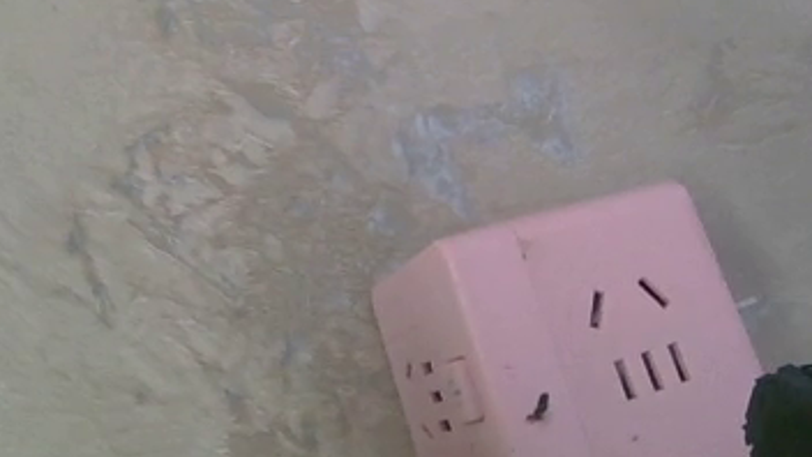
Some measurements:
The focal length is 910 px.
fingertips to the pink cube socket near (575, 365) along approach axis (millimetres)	64
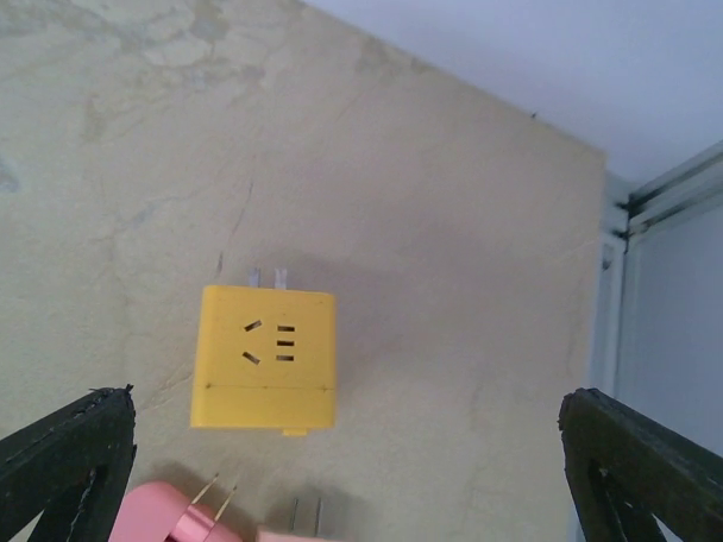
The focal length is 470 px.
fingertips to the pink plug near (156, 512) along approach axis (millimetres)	59
